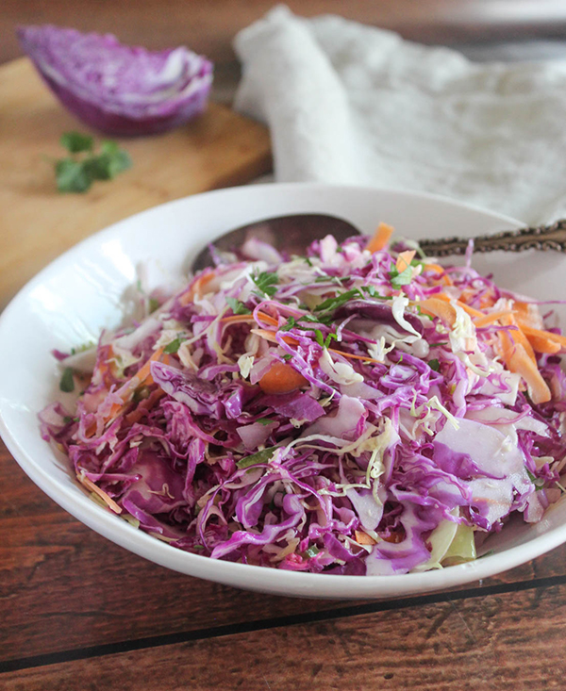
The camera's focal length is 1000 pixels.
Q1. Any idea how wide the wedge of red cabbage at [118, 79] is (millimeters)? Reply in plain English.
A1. About 54 mm across.

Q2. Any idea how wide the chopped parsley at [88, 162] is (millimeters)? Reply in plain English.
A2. About 41 mm across.

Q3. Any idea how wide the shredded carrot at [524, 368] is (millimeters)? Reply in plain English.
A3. About 8 mm across.

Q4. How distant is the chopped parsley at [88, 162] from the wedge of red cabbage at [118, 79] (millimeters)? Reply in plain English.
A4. It's about 76 mm.

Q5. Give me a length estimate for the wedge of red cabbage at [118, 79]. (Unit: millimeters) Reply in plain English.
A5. About 113 mm.

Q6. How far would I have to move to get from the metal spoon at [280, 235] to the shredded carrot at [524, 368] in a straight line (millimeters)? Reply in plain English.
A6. It comes to 136 mm.

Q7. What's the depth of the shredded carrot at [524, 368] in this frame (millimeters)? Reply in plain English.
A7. The camera is 384 mm from the shredded carrot at [524, 368].

